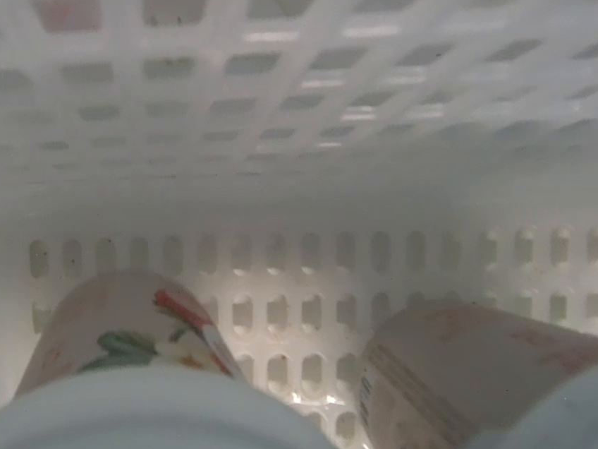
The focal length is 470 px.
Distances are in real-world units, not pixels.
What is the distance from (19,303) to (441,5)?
0.405ft

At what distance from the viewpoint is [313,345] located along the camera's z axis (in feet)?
0.49

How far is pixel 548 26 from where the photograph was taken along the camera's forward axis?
6.3 centimetres

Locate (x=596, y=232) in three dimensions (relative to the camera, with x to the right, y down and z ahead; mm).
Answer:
(78, 1, 169)

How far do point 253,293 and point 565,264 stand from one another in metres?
0.09

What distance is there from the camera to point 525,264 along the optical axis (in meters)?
0.17

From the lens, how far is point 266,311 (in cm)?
14.6

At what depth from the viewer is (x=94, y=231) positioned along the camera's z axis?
12.6cm

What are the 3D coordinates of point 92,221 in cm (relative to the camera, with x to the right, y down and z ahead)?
(-5.8, 0.0, 12.5)

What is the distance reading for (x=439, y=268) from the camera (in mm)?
159

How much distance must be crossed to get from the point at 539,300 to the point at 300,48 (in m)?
0.13

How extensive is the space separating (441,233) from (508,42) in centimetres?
9.6

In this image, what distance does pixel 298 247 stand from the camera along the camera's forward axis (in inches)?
5.73

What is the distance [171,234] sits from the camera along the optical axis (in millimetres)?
133

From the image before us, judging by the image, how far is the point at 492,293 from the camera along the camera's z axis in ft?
0.54

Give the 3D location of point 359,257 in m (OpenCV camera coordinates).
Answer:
(0.015, 0.009, 0.151)
